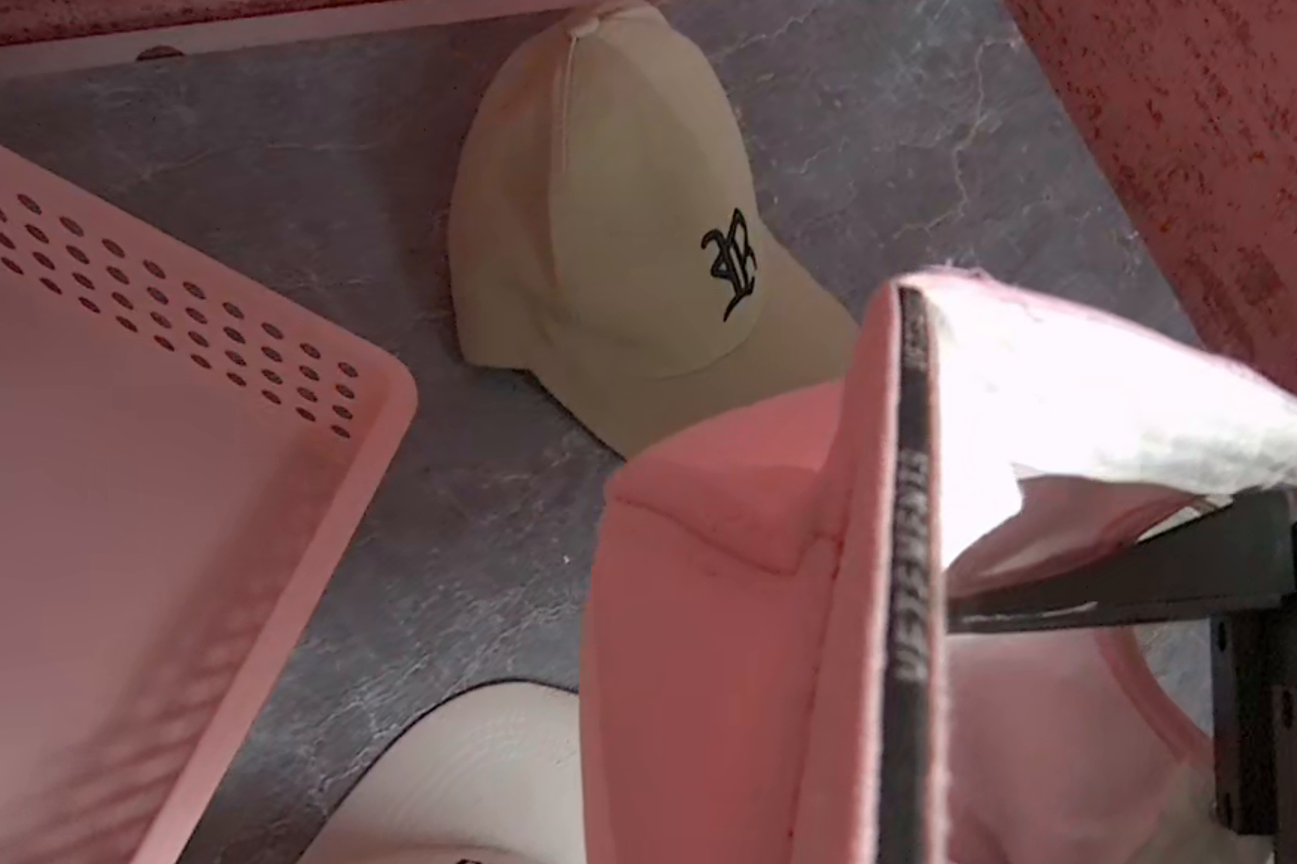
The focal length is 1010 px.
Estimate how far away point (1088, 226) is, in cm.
73.4
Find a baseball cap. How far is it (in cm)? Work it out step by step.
Position in the image: (621, 275)
Endpoints: (457, 332), (752, 170)
Apparent size = sqrt((752 - 457)**2 + (332 - 170)**2) = 337 px
Actual size ~ 16.1 cm
Depth = focal length * actual size / apparent size = 1010 * 16.1 / 337 = 48.3 cm
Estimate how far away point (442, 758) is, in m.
0.427
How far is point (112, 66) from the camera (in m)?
0.463
